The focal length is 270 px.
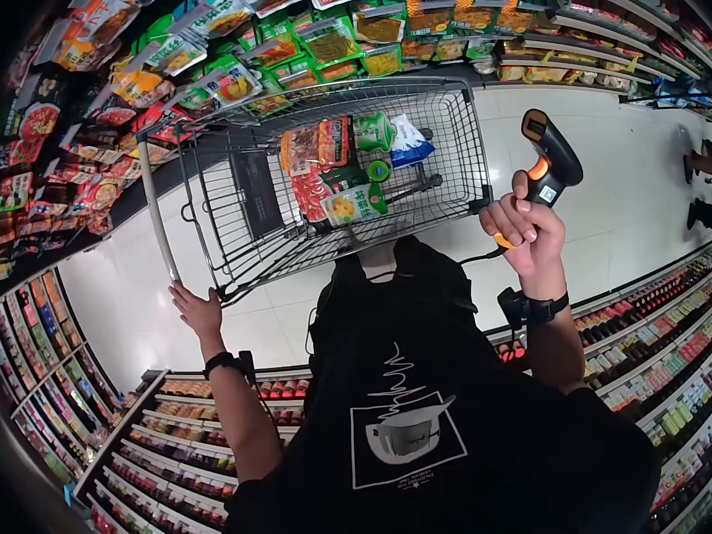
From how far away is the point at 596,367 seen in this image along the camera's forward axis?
997 mm

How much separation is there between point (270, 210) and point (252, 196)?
8.3cm

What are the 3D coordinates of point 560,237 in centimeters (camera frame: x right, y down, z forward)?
(24.7, -3.6, 26.2)

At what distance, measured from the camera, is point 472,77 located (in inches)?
40.41

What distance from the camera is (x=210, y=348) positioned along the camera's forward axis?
49.7 centimetres

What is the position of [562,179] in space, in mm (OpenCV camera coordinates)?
(230, -99, 230)

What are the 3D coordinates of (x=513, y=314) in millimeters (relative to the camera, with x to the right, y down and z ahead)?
(238, 72, 361)

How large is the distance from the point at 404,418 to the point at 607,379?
1575 mm

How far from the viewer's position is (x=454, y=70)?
1.001 metres

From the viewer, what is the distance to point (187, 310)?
54.8cm

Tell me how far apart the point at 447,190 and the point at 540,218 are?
0.676 m

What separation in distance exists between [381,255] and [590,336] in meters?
1.450

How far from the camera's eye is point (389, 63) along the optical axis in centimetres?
80.6

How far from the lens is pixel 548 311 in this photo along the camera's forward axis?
0.318 metres

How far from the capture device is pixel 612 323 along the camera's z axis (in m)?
1.200

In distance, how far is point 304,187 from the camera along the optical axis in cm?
93.0

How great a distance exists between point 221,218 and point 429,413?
0.644 m
